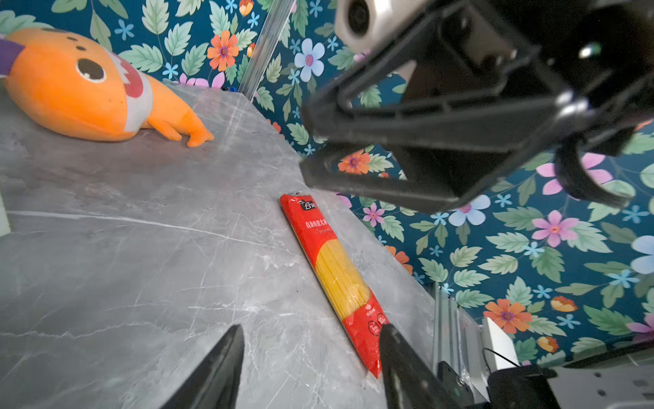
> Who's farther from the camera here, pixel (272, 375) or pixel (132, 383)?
pixel (272, 375)
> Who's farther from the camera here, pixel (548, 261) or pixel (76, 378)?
pixel (548, 261)
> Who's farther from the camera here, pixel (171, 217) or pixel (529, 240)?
pixel (529, 240)
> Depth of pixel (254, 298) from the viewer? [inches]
11.4 in
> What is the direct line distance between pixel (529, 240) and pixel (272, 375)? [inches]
22.0 in
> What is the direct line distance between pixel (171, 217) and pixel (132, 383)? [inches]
6.5 in
